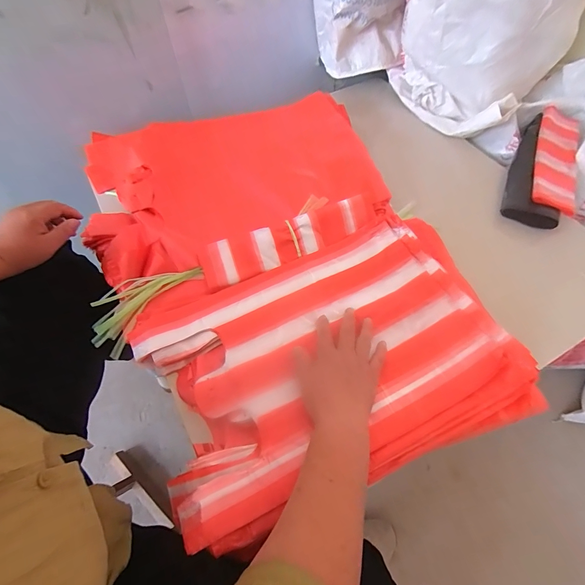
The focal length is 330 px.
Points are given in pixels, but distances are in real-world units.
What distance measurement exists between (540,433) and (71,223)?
114.2 cm

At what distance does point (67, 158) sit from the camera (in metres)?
0.764

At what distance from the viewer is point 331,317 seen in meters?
0.496

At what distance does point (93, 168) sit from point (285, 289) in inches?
19.97

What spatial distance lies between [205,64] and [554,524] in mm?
1334

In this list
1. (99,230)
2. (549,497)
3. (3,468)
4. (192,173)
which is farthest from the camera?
(549,497)

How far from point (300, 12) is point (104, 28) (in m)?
0.434

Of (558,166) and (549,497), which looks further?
(549,497)

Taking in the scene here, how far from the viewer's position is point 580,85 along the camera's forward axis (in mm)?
740

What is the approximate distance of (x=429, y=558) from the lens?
0.691m

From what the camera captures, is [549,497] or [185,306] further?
[549,497]

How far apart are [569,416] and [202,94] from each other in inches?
49.23

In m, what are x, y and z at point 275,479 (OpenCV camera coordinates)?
(-0.021, 0.223, 0.377)

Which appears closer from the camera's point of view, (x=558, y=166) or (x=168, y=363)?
(x=168, y=363)

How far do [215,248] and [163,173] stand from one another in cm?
24.1

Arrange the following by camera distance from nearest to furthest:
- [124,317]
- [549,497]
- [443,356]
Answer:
[443,356], [124,317], [549,497]

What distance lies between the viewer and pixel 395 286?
51.4 centimetres

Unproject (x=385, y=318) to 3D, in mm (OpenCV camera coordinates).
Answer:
(140, 40, 494)

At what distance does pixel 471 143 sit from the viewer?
76.7 centimetres

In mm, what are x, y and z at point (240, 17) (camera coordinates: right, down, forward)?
(-118, -611, 761)

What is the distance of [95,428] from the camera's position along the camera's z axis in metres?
0.852

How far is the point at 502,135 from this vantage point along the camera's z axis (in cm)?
72.7

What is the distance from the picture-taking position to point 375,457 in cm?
39.5
